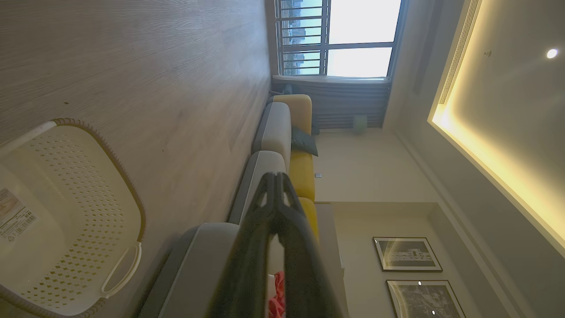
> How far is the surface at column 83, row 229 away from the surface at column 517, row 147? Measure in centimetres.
Roughly 353.0 centimetres in a straight line.
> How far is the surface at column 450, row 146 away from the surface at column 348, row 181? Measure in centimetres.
Roughly 158.6 centimetres in a straight line.
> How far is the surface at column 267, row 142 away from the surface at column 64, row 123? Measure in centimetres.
Roughly 182.6 centimetres in a straight line.
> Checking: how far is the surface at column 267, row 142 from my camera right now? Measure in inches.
84.0 inches.
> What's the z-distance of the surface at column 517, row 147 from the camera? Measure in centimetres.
Somewhere near 223.2 centimetres.
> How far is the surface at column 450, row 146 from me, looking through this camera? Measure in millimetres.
3028 millimetres, roughly.
